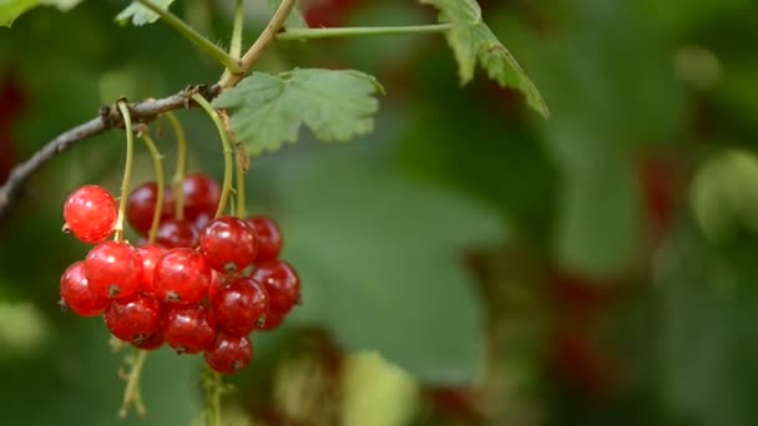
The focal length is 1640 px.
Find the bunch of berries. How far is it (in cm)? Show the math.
Location: (180, 272)
Edges: (65, 229), (294, 304)
Size in pixels = √((294 - 65)² + (304 - 229)²) = 241 px
Physical size ≈ 3.6 cm
Distance = focal length · physical size / size in pixels = 1640 · 3.6 / 241 = 24.5 cm
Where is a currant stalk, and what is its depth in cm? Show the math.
Location: (125, 170)
Edges: (120, 241), (125, 101)
Size in pixels = √((125 - 120)² + (241 - 101)²) = 140 px
Physical size ≈ 2.1 cm
Distance = focal length · physical size / size in pixels = 1640 · 2.1 / 140 = 24.6 cm
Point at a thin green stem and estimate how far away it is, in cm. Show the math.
Location: (360, 31)
Edges: (277, 35), (451, 26)
Size in pixels = √((451 - 277)² + (35 - 26)²) = 174 px
Physical size ≈ 2.6 cm
Distance = focal length · physical size / size in pixels = 1640 · 2.6 / 174 = 24.5 cm
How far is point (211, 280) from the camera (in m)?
0.249
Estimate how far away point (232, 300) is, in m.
0.243
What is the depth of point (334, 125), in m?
0.238
